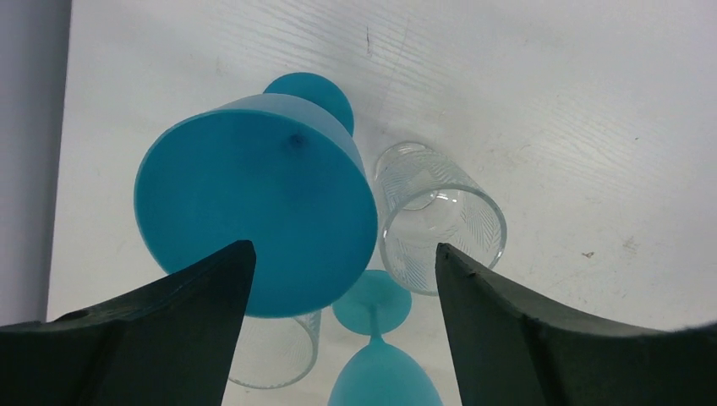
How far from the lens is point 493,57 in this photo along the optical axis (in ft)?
0.865

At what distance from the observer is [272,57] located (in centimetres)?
25.9

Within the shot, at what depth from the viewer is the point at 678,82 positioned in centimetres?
27.4

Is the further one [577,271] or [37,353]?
[577,271]

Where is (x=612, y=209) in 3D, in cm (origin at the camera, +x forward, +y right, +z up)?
(31.6, 22.3, -0.2)

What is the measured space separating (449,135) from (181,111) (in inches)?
8.06

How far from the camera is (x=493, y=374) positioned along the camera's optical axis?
0.086 metres

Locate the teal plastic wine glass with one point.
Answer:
(254, 194)

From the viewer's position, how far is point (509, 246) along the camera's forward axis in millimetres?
327

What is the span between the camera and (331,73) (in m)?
0.265

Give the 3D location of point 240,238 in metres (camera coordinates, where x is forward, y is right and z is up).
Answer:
(0.140, -0.045, -0.012)

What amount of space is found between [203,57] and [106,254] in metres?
0.194

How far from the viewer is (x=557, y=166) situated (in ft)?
0.980

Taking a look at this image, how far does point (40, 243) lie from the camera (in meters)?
0.313

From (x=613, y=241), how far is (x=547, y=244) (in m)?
0.061

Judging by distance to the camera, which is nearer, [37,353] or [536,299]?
[37,353]

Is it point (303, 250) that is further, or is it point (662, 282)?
point (662, 282)
